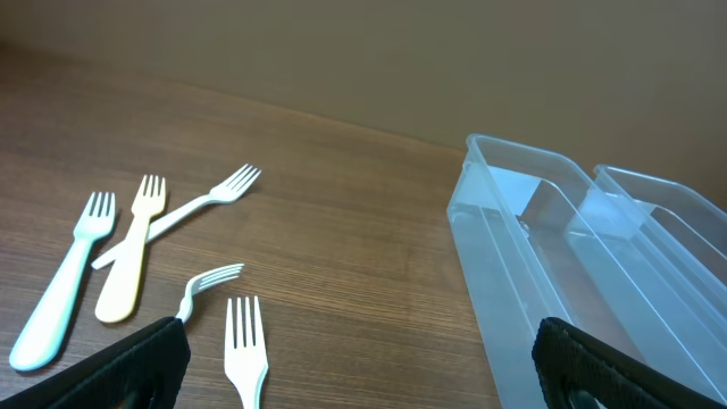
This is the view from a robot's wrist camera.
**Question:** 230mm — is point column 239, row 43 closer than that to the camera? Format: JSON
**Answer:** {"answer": false}

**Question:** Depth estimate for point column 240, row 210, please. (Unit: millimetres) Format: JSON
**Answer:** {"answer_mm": 365}

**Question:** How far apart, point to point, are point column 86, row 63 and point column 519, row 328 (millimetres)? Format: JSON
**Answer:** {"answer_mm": 677}

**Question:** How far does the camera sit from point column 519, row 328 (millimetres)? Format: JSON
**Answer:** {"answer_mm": 251}

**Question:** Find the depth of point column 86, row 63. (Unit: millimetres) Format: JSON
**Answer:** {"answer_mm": 552}

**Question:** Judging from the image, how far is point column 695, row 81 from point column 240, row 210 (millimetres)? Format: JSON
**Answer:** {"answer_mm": 675}

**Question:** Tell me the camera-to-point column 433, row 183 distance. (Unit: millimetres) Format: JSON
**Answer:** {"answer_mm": 506}

